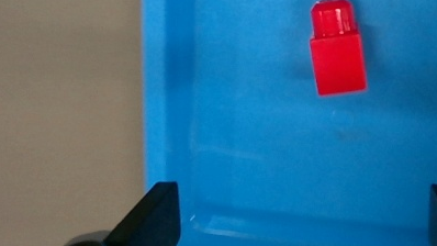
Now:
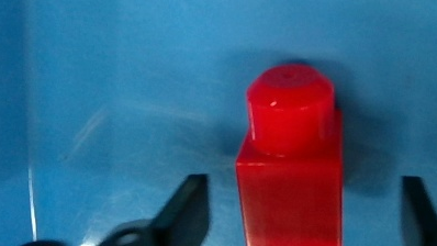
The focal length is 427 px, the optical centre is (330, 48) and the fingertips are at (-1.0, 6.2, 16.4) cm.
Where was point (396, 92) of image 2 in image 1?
[385, 10]
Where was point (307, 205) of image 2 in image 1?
[345, 60]
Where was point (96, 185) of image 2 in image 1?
[229, 88]
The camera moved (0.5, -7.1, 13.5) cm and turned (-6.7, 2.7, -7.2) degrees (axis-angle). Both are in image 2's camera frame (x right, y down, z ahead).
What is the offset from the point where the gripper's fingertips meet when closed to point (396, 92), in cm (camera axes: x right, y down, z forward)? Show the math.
In image 1: (385, 10)
Lens distortion: small
Corrected for the turn = (385, 10) rotated by (6.7, -2.7, 7.2) degrees = (373, -35)
Parallax in y = -35 − 92 = -127 px
Pixels from centre = -35 − 48 = -83 px
Depth = (focal length × move down − pixels from centre × move ahead) ÷ parallax = (427 × (-7.1) − (-83) × 13.5) ÷ (-127) = (-3031.7 − (-1120.5)) ÷ (-127) = -1911.2 ÷ (-127) = 15.0 cm
Right of the camera = (x − centre x) × depth ÷ focal length = (396 − 330) × 15.0 ÷ 427 = 2.3 cm
Down from the camera = (y − centre y) × depth ÷ focal length = (92 − 48) × 15.0 ÷ 427 = 1.5 cm
Offset = (right, down, depth) − fingertips = (2.3, 1.5, 15.0) − (-1.0, 6.2, 16.4) = (3.3, -4.7, -1.4) cm
Between the fingers? no
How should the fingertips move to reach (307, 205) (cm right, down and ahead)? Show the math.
In image 1: (345, 60)
Lens distortion: small
Corrected for the turn = (345, 60) rotated by (6.7, -2.7, 7.2) degrees = (326, 11)
Parallax in y = 11 − 205 = -194 px
Pixels from centre = 11 − 48 = -37 px
Depth = (focal length × move down − pixels from centre × move ahead) ÷ parallax = (427 × (-7.1) − (-37) × 13.5) ÷ (-194) = (-3031.7 − (-499.5)) ÷ (-194) = -2532.2 ÷ (-194) = 13.1 cm
Right of the camera = (x − centre x) × depth ÷ focal length = (307 − 330) × 13.1 ÷ 427 = -0.7 cm
Down from the camera = (y − centre y) × depth ÷ focal length = (205 − 48) × 13.1 ÷ 427 = 4.8 cm
Offset = (right, down, depth) − fingertips = (-0.7, 4.8, 13.1) − (-1.0, 6.2, 16.4) = (0.3, -1.4, -3.3) cm
Between the fingers? maybe
